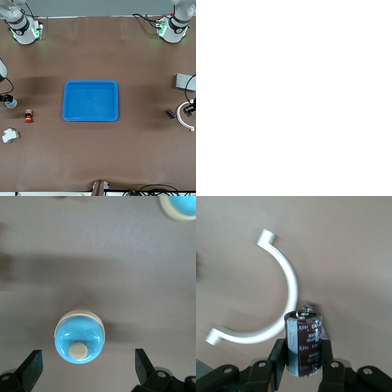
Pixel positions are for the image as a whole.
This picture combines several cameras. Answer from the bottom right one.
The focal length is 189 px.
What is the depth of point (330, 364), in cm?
11.9
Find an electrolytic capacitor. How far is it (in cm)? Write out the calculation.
Position in the image: (303, 344)
Edge pixels: (303, 310), (303, 376)
Size in pixels = 376 - 310 = 66 px
Actual size: about 5.1 cm
Depth = focal length * actual size / size in pixels = 189 * 5.1 / 66 = 14.6 cm
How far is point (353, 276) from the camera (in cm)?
30.6
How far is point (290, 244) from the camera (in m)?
0.294
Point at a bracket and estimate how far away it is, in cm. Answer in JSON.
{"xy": [293, 290], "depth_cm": 28.4}
